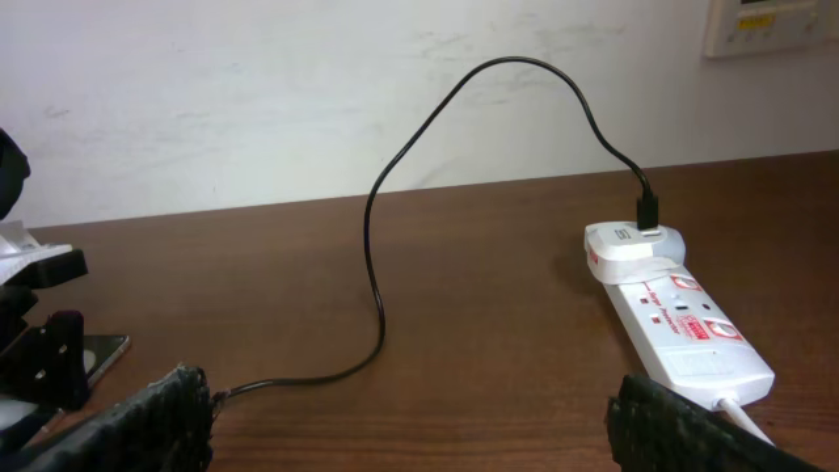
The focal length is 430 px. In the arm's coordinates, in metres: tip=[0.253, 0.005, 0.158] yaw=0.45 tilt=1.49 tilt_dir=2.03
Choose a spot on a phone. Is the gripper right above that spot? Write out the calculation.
Phone: pixel (30, 420)
Going straight down, the gripper lands: below the picture
Gap right in the picture ≈ -0.322 m
Gap up in the picture ≈ 0.149 m
Picture right, in the arm's axes = (cos(yaw), sin(yaw)) = (cos(0.45), sin(0.45)) = (0.900, 0.435)
Picture up, in the arm's axes = (-sin(yaw), cos(yaw)) = (-0.435, 0.900)
Move = gap right × picture right + gap up × picture up = -0.322 × (0.900, 0.435) + 0.149 × (-0.435, 0.900) = (-0.355, -0.006) m
Target = tip + move = (0.253, 0.005) + (-0.355, -0.006) = (-0.102, -0.001) m
Distance to move = √((-0.355)² + (-0.006)²) = 0.355 m
Lined up (within 0.02 m)? 0.355 ≥ 0.02, so no
